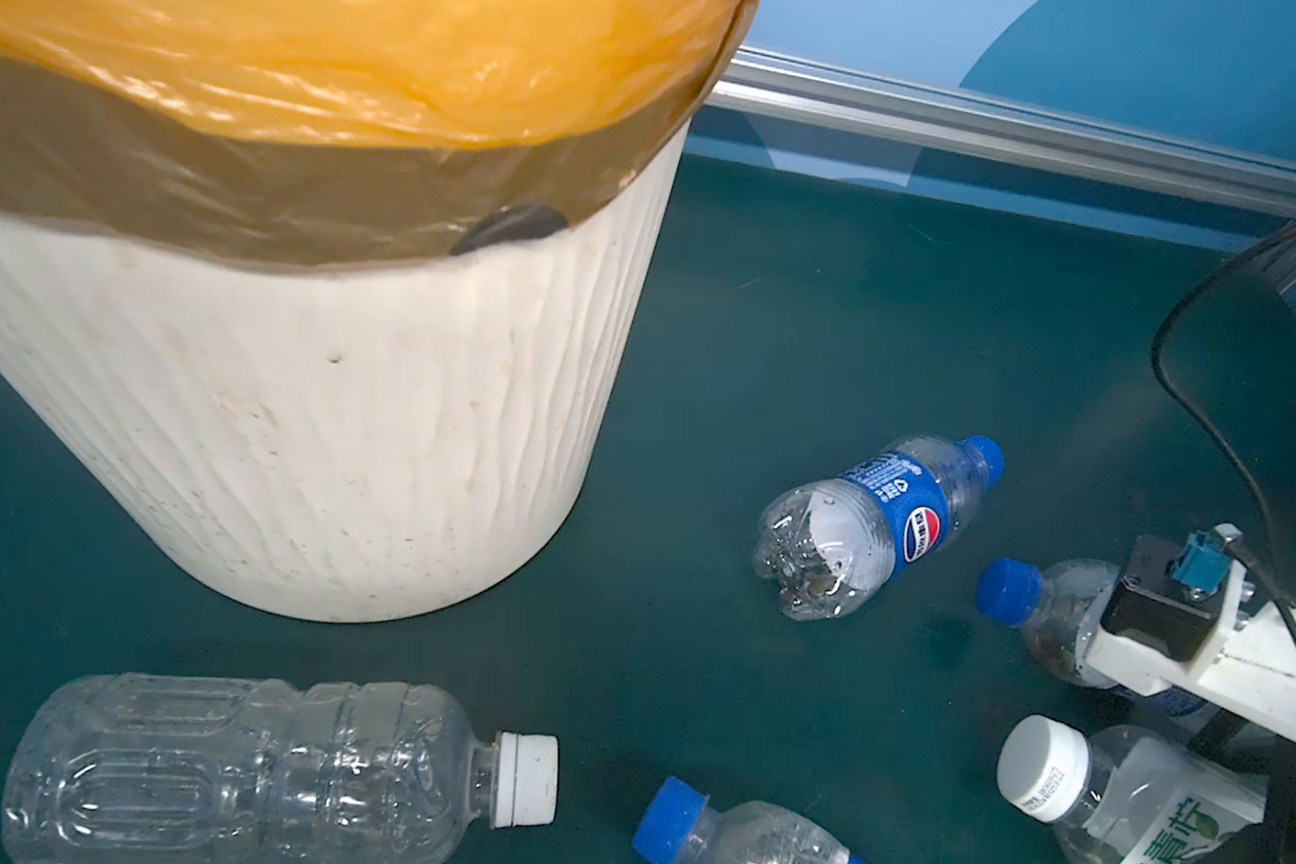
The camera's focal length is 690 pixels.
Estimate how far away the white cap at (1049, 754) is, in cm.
29.1
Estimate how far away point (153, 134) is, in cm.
10.8
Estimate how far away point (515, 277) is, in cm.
17.1
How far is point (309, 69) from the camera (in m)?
0.106
